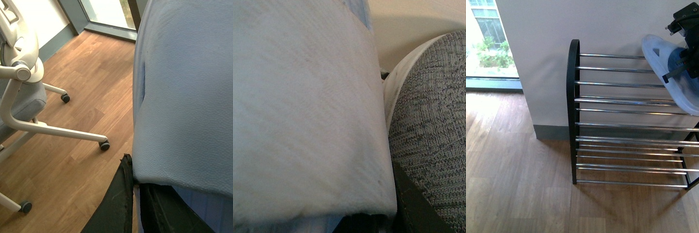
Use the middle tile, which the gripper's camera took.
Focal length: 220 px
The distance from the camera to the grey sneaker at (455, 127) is 10 centimetres.
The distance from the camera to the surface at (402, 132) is 11 centimetres.
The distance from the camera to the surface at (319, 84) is 7 centimetres.
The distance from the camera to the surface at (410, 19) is 14 centimetres.
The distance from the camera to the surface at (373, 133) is 7 centimetres.
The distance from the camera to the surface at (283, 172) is 6 centimetres.
